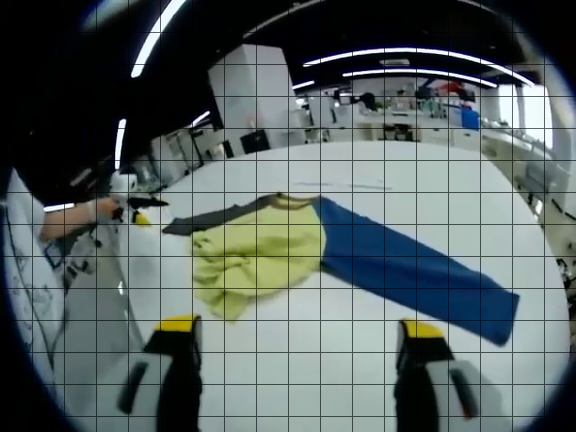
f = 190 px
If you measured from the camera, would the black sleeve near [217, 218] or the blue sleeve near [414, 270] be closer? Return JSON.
{"result": "blue sleeve"}
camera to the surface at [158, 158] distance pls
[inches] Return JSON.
{"result_in": 158.1}
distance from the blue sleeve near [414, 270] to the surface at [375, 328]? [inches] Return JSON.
{"result_in": 3.8}
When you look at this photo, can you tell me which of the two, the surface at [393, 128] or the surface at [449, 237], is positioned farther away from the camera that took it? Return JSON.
{"result": "surface at [393, 128]"}
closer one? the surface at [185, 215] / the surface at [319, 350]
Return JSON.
{"result": "surface at [319, 350]"}
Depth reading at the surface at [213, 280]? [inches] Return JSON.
{"result_in": 11.1}
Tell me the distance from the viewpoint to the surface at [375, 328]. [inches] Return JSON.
{"result_in": 6.8}
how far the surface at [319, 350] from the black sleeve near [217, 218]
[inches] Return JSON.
{"result_in": 17.7}
